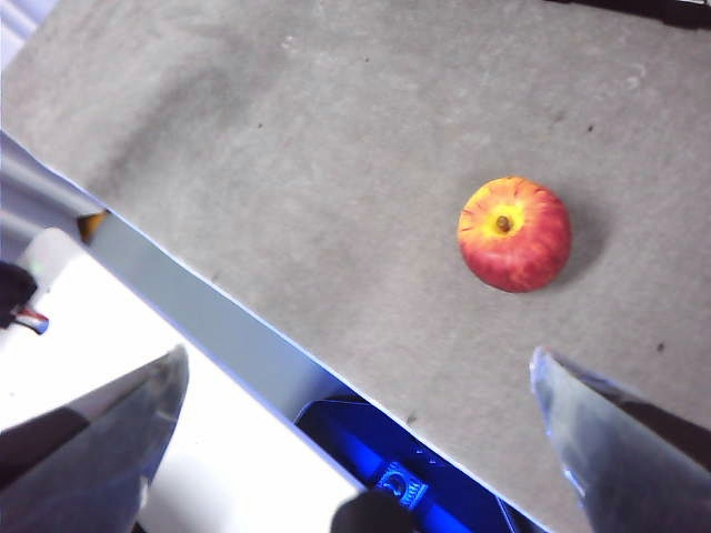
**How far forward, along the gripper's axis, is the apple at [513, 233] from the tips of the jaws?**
roughly 174 millimetres

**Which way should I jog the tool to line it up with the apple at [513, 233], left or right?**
right

